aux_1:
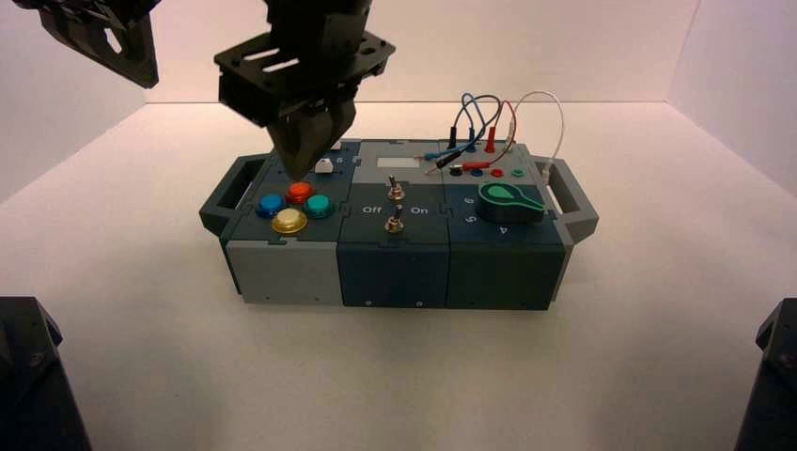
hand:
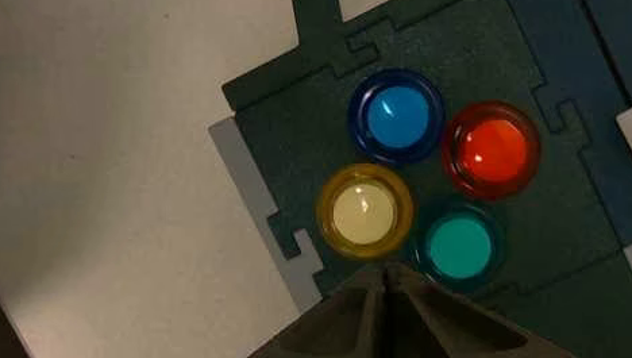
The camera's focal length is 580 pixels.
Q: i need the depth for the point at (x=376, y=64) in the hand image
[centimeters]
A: 19.2 cm
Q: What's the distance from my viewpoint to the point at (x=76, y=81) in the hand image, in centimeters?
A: 29.4 cm
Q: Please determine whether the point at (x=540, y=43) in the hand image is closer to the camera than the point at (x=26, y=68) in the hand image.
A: yes
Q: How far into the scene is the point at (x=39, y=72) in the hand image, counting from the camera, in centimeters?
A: 29.6 cm
